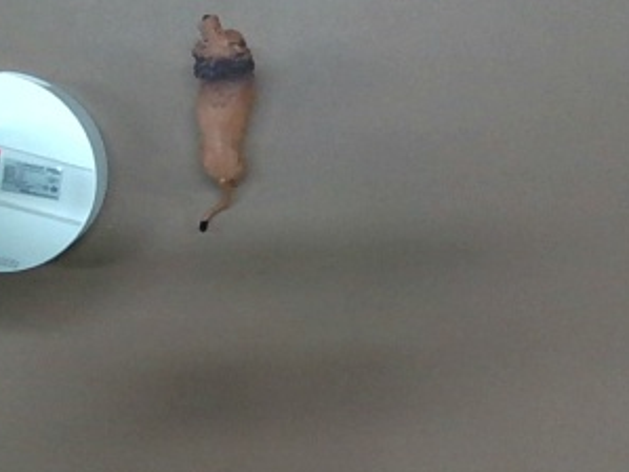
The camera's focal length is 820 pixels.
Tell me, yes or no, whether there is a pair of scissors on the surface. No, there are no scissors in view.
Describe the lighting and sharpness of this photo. The photo is dimly lit and a bit soft, with the round white object at the left looking very bright.
Give the depth of the lion statue near column 224, row 125 relative to the camera. [metres] 0.463
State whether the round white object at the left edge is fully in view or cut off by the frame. Cut off by the frame
What depth would a depth sensor at the camera report for point column 566, row 426 in metres? 0.562
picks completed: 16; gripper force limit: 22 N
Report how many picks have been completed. 16 picks have been completed.
